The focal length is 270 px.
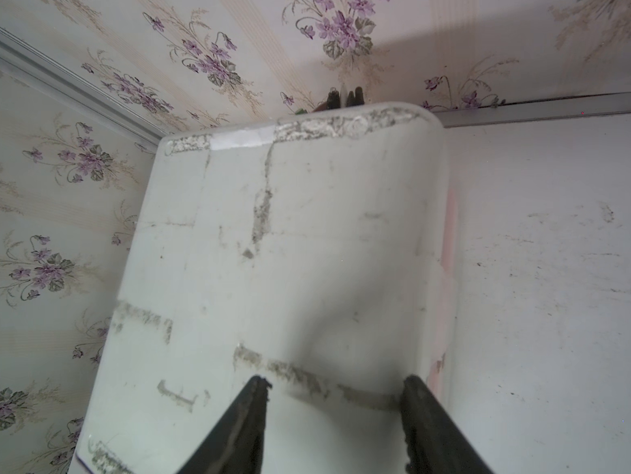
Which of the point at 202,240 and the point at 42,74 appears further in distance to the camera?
the point at 42,74

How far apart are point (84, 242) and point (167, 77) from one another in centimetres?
36.5

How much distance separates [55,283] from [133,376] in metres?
0.556

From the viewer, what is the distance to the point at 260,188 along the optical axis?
0.463ft

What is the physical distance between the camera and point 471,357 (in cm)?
26.5

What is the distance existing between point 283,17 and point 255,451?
1.188 feet

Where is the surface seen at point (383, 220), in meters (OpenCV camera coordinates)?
(0.027, -0.006, 0.105)

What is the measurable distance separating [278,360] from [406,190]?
0.271ft

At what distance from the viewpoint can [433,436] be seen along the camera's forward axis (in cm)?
6.8

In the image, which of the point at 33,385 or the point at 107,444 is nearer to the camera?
the point at 107,444

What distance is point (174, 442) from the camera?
135 millimetres

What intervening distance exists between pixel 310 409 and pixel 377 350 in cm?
3.4

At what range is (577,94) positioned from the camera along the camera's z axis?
28.5 cm

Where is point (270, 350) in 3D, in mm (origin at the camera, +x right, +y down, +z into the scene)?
(-19, 45, 117)

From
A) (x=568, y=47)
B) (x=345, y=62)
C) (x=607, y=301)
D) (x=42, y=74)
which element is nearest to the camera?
(x=607, y=301)

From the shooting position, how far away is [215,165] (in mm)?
164

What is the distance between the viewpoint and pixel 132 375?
16.1 centimetres

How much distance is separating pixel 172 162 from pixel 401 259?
0.166 m

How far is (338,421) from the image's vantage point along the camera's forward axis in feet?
0.320

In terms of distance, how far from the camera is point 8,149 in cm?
48.4

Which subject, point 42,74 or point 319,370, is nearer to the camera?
point 319,370

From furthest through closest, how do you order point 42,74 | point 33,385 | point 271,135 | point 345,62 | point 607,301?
point 33,385 > point 42,74 > point 345,62 > point 607,301 > point 271,135

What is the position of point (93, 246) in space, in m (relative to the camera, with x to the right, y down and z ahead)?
(-0.462, 0.018, 0.593)
